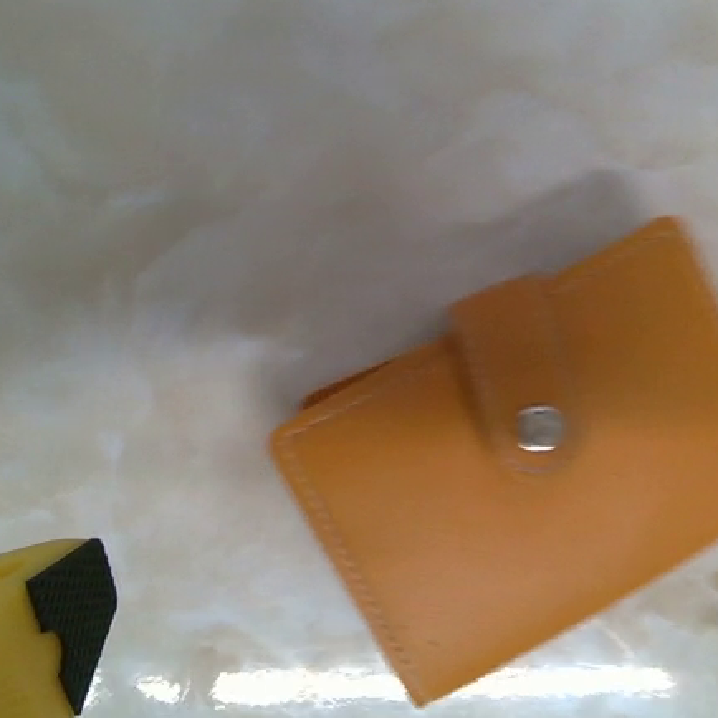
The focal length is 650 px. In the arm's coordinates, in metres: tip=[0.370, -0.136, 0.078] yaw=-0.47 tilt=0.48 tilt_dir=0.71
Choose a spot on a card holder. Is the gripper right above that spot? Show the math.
Card holder: pixel (508, 475)
Spot straight below the gripper: (377, 498)
Offset right in the image ≈ 0.028 m
Offset up in the image ≈ 0.004 m
Image right, in the arm's axes = (cos(yaw), sin(yaw)) = (cos(-0.47), sin(-0.47)) = (0.892, -0.453)
Image up, in the arm's axes = (-sin(yaw), cos(yaw)) = (0.453, 0.892)
Move = offset right × image right + offset up × image up = 0.028 × (0.892, -0.453) + 0.004 × (0.453, 0.892) = (0.027, -0.009) m
New position = tip + move = (0.370, -0.136) + (0.027, -0.009) = (0.397, -0.145) m
Length of the move = √(0.027² + (-0.009)²) = 0.028 m
Lined up (within 0.02 m)? 0.028 ≥ 0.02, so no
